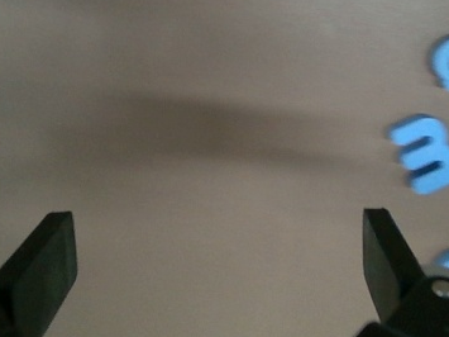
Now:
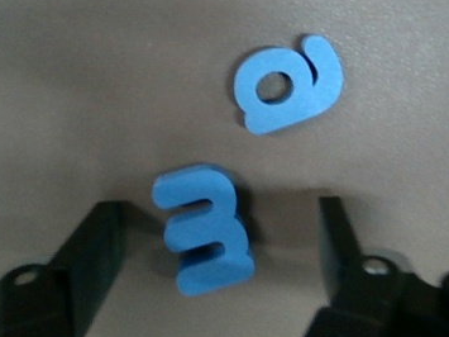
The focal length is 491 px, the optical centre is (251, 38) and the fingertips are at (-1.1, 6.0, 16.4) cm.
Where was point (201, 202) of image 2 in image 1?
[424, 138]
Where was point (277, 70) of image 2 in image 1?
out of view
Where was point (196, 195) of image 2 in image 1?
[420, 134]
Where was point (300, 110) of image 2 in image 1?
out of view
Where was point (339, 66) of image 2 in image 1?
out of view
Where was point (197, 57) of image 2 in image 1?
[400, 43]
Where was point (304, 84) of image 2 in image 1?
out of view
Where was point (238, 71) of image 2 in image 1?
[435, 52]
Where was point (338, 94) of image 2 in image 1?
out of view
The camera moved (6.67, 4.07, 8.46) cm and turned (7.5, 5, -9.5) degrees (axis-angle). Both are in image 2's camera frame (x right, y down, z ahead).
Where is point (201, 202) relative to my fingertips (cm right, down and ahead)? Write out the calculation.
Match in image 1: (424, 138)
Lens distortion: small
Corrected for the turn = (424, 138) rotated by (-7.5, -5, 9.5) degrees = (359, 228)
Shift in x = 359 - 201 = 158 px
Pixels from centre = 359 - 251 = 108 px
Depth = (focal length · move right - pixels from centre · move ahead) / shift = (491 · 6.67 - 108 · 8.46) / 158 = (3274.97 - 913.68) / 158 = 2361.29 / 158 = 14.9 cm
Right of the camera = (x - centre x) · depth / focal length = (201 - 251) · 14.9 / 491 = -1.5 cm
Down from the camera = (y - centre y) · depth / focal length = (202 - 38) · 14.9 / 491 = 5.0 cm
Offset = (right, down, depth) - fingertips = (-1.5, 5.0, 14.9) - (-1.1, 6.0, 16.4) = (-0.4, -1.0, -1.5) cm
If I closed now, would that point be between the fingertips? maybe
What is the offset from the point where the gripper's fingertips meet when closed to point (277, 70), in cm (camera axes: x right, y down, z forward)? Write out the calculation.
Match in image 1: out of view, so can't triangulate
Depth by eye ≈ 14.6 cm
Right of the camera = (x - centre x) · depth / focal length = (277 - 251) · 14.6 / 491 = 0.8 cm
Down from the camera = (y - centre y) · depth / focal length = (70 - 38) · 14.6 / 491 = 1.0 cm
Offset = (right, down, depth) - fingertips = (0.8, 1.0, 14.6) - (-1.1, 6.0, 16.4) = (1.9, -5.0, -1.8) cm
If I closed now, would that point be between the fingertips? no
